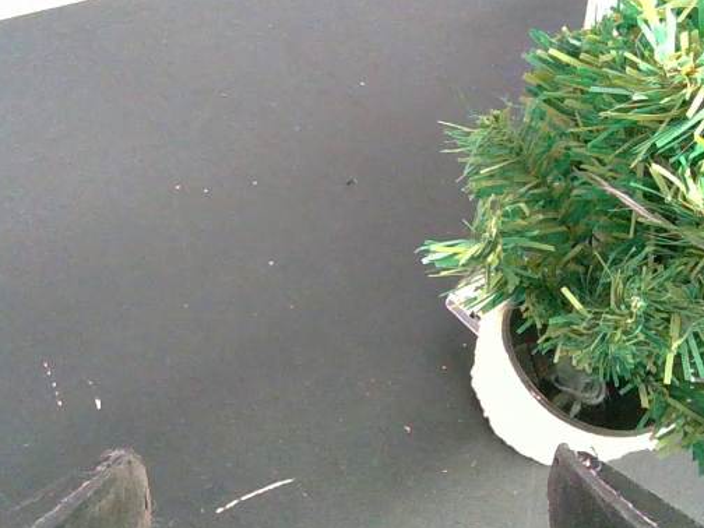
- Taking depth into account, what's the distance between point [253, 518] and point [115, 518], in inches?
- 8.4 inches
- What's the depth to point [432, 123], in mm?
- 471 millimeters
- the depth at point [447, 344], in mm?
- 346 millimeters
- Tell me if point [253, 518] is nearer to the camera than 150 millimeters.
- no
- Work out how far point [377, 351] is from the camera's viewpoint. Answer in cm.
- 33.8 centimeters
